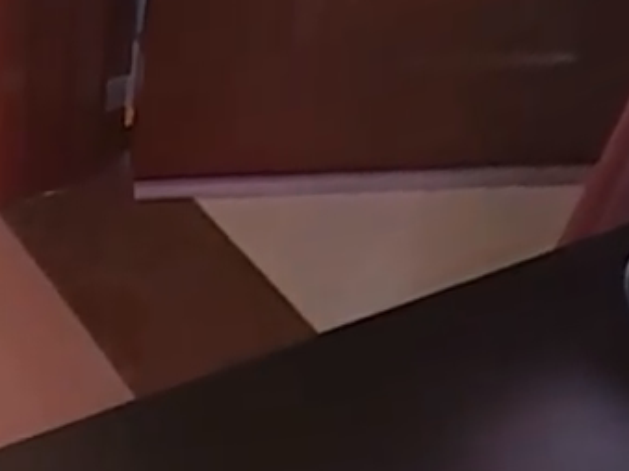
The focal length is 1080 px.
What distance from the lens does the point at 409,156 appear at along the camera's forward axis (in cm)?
181.7

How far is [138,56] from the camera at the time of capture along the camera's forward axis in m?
1.612

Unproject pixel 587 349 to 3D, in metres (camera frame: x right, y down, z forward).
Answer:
(0.117, 0.052, 0.514)

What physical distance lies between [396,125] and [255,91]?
0.229 metres

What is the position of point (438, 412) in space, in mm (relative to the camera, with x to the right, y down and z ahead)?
(55, 82, 517)

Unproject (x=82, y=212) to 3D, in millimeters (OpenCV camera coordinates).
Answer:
(-346, -36, 1588)

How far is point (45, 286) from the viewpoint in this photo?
157.8cm

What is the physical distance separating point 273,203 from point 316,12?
1.041ft

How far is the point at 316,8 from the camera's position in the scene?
167.3 cm

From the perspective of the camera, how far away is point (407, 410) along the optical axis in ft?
1.692

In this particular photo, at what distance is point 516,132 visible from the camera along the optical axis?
1807mm

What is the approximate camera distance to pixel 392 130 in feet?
5.892

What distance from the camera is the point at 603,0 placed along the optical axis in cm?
166.4

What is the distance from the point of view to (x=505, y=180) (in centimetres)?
184.1
